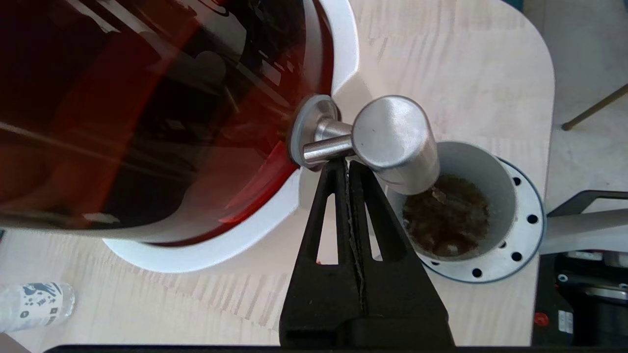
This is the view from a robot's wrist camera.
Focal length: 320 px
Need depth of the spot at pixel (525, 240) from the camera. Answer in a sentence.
The distance between the lens and the spot at pixel (525, 240) is 0.266 m.
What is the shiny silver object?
It is a metal dispenser tap.
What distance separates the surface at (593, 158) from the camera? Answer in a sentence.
The surface at (593, 158) has a depth from the camera of 0.898 m.
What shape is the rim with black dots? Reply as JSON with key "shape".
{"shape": "round"}
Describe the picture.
A black gripper reaches to a metal tap on a dark red container, above a white vessel with brown contents on a light wooden table.
